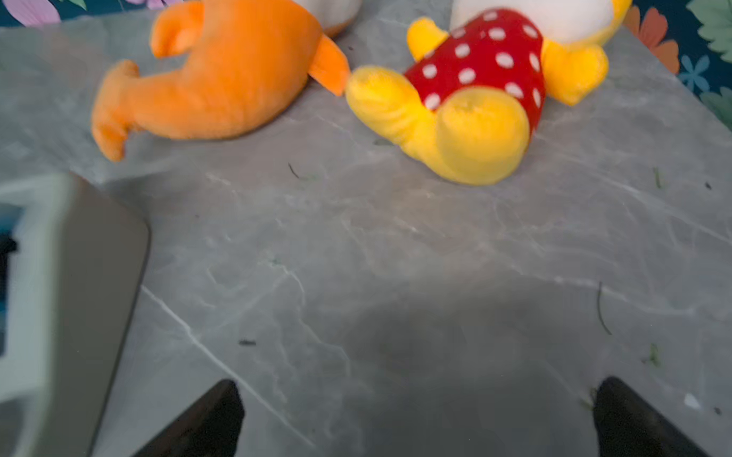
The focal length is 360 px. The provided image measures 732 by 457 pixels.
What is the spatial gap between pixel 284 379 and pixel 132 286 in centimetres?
9.2

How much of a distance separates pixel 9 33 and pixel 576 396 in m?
0.57

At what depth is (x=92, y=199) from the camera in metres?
0.18

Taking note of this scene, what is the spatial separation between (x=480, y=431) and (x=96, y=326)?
167 millimetres

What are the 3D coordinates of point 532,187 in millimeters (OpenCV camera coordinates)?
(98, -23, 199)

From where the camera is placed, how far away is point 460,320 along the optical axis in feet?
0.55

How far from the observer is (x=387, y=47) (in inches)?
11.61

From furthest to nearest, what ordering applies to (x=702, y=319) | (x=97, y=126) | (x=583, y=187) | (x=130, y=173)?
1. (x=130, y=173)
2. (x=97, y=126)
3. (x=583, y=187)
4. (x=702, y=319)

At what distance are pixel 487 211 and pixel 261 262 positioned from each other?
126 millimetres

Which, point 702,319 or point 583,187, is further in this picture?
point 583,187

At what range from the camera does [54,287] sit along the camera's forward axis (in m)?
0.16

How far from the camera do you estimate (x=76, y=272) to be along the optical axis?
0.17m

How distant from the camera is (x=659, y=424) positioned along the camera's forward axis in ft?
0.23

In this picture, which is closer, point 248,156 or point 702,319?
point 702,319

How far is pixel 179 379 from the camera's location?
173 millimetres

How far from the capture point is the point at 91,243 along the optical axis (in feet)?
0.58

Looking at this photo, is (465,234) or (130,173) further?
(130,173)

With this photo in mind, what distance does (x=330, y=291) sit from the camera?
18.4 centimetres

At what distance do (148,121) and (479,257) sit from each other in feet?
0.66

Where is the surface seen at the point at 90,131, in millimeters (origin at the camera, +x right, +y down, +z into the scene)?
(-199, -68, 280)

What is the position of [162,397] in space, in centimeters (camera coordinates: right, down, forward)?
(-8.5, 6.6, 17.0)

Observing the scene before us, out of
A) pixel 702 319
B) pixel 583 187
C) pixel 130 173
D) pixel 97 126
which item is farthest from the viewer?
pixel 130 173

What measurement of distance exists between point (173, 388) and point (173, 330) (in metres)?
0.03
